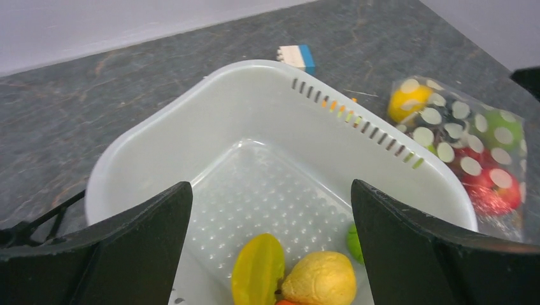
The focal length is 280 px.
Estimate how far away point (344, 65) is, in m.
0.588
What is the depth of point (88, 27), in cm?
53.5
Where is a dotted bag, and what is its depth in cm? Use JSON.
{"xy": [471, 133], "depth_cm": 41.3}
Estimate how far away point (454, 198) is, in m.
0.282
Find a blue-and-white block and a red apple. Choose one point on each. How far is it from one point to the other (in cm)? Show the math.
Blue-and-white block: pixel (293, 54), depth ≈ 54.7 cm
Red apple: pixel (491, 187), depth ≈ 38.2 cm
Difference in the image plane ≈ 36.3 cm
Depth difference = 54.7 - 38.2 = 16.5 cm
Total distance = √(difference in the image plane² + depth difference²) = √(36.3² + 16.5²) = 39.9 cm
